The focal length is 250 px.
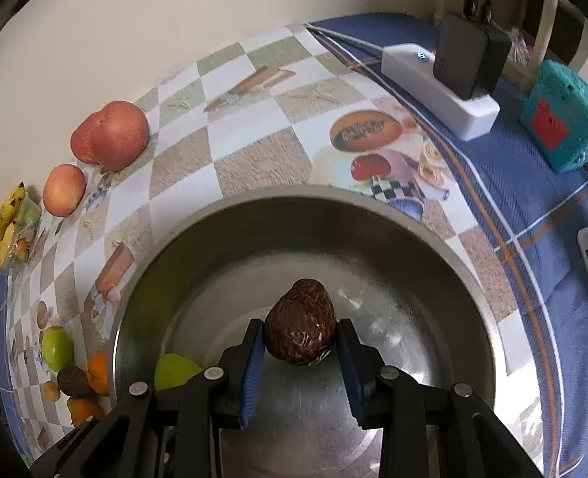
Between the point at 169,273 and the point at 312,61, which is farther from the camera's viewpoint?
the point at 312,61

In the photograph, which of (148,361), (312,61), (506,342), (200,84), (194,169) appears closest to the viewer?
(506,342)

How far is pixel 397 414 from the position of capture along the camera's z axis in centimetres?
5.4

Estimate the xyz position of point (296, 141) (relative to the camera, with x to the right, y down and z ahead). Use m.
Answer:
(0.002, -0.071, 0.173)

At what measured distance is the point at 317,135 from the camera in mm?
171

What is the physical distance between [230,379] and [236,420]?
1.6cm

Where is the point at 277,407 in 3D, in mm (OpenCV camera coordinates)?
(-10, 97, 123)

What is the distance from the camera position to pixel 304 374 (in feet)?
0.418

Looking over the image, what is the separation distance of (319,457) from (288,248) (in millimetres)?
130

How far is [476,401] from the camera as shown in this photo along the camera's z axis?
51 millimetres

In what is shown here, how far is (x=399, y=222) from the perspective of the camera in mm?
114

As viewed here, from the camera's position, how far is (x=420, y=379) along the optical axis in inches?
4.31

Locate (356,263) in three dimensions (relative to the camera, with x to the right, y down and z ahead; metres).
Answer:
(0.035, 0.013, 0.138)

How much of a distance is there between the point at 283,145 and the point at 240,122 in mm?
56

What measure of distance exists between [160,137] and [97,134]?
0.075 m

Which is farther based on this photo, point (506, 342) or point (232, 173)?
point (232, 173)

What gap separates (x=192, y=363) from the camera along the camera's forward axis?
4.81 inches

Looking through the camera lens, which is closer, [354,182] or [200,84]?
[354,182]

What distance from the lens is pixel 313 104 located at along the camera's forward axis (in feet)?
0.608

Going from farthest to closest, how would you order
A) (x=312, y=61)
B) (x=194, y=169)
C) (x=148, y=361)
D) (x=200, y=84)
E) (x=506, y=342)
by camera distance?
1. (x=200, y=84)
2. (x=312, y=61)
3. (x=194, y=169)
4. (x=148, y=361)
5. (x=506, y=342)

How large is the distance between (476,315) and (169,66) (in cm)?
44.6

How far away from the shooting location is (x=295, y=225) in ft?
0.465

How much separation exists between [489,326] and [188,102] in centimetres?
34.4
